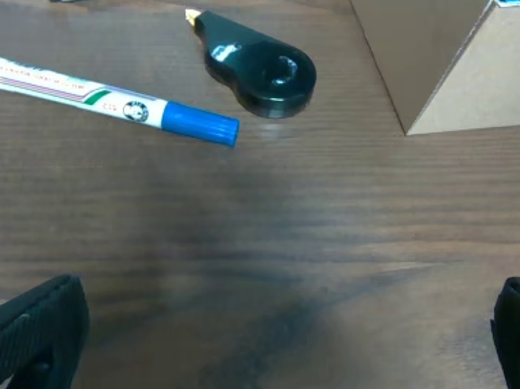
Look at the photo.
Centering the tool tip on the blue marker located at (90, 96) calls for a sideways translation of 10.0 cm to the left.
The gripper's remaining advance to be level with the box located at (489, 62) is 13.6 cm.
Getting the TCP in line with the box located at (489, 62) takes 9.7 cm to the right and 1.5 cm up.
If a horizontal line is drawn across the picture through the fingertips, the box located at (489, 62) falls above it.
